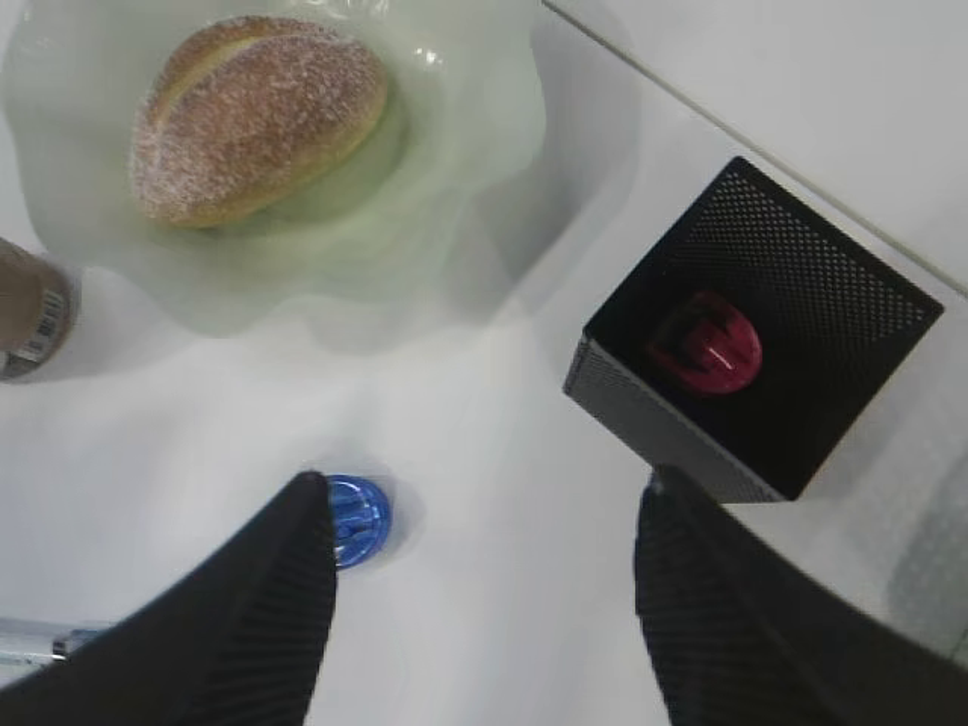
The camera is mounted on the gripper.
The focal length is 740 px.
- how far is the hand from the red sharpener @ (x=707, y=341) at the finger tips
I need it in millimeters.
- approx. 194 millimetres
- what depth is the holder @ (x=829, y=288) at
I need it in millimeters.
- approx. 232 millimetres
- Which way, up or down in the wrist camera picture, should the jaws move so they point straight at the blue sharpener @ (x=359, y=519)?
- down
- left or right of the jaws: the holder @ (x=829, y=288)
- right
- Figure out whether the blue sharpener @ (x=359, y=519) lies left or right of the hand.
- left
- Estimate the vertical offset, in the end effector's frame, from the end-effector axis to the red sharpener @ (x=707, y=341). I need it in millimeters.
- 50 millimetres down
